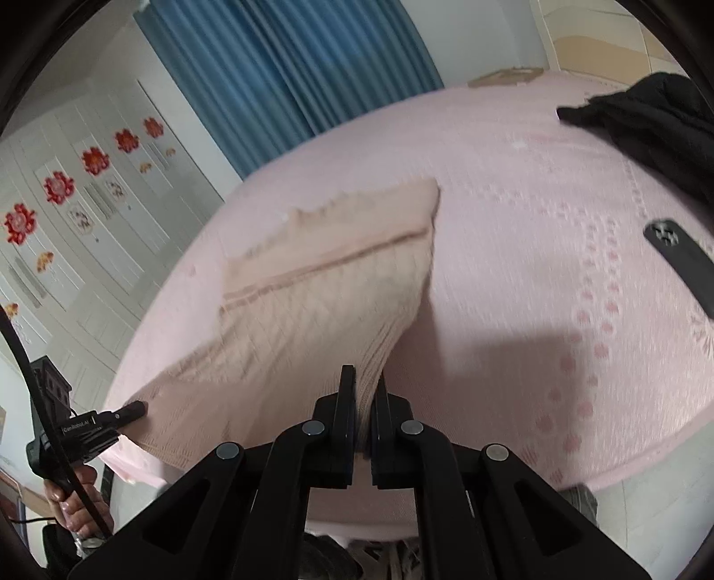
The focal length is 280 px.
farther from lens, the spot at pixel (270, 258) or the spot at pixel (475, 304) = the spot at pixel (270, 258)
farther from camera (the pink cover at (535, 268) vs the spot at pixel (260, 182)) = the spot at pixel (260, 182)
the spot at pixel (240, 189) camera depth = 52 inches
